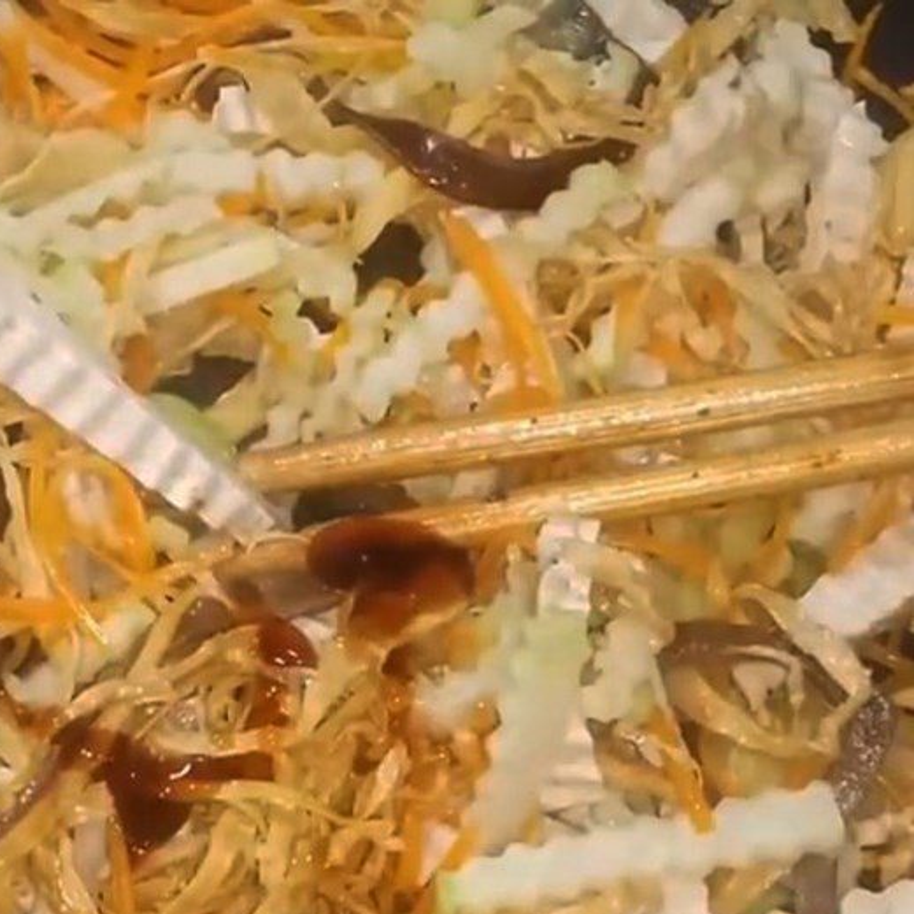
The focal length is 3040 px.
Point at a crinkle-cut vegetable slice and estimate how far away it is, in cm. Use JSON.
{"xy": [648, 853], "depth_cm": 43.9}
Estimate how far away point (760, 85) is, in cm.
46.7
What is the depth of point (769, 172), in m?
0.47
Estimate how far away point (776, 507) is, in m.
0.46
